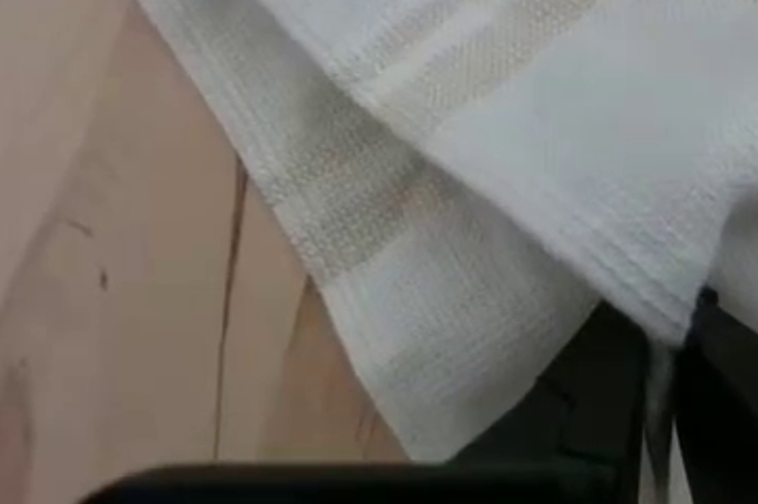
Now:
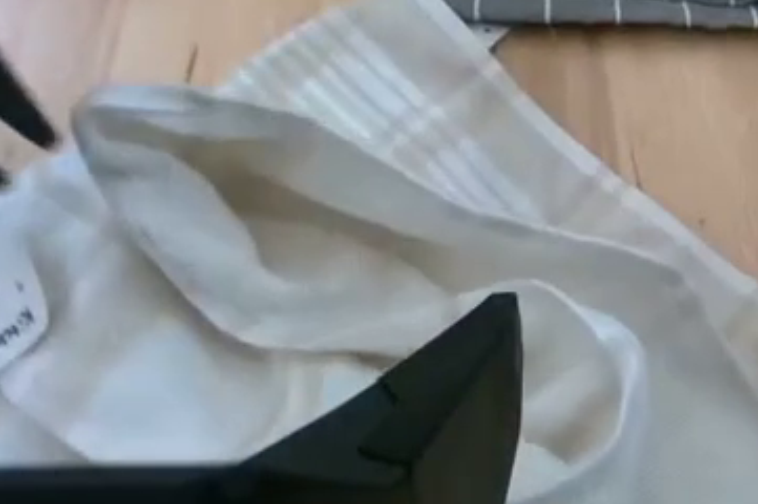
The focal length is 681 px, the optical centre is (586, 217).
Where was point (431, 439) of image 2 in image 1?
on the gripper
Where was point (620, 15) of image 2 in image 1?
out of view
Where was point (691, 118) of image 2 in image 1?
out of view
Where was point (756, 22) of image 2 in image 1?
out of view
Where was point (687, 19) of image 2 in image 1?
out of view
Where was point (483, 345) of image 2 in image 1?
on the gripper
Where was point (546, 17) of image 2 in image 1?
out of view
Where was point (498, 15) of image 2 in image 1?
out of view
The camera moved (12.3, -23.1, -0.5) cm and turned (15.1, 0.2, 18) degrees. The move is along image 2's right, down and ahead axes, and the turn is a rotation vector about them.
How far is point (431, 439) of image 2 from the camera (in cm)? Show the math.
Same point in image 1: it moves with the camera, so can't triangulate
Depth: about 6.3 cm
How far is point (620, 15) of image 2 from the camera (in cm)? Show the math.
Same point in image 1: out of view, so can't triangulate
Depth: about 30.4 cm
